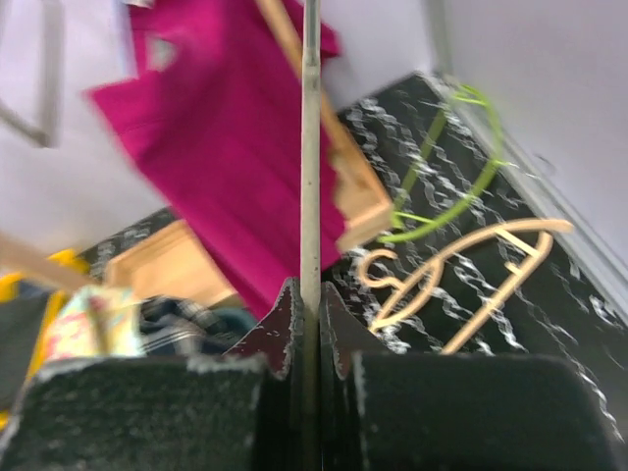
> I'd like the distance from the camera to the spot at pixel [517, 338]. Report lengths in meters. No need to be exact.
0.48 m.
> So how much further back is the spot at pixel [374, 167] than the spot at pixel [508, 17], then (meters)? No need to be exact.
0.21 m.
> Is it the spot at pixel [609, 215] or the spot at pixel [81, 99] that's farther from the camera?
The spot at pixel [81, 99].
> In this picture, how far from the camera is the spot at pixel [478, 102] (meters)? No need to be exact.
0.69 m.
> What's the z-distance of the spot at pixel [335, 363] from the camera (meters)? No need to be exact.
0.08 m.
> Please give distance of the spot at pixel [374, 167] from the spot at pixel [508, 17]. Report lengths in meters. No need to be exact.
0.30 m.
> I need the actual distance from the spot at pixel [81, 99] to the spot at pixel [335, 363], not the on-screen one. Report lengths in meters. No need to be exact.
0.78 m.
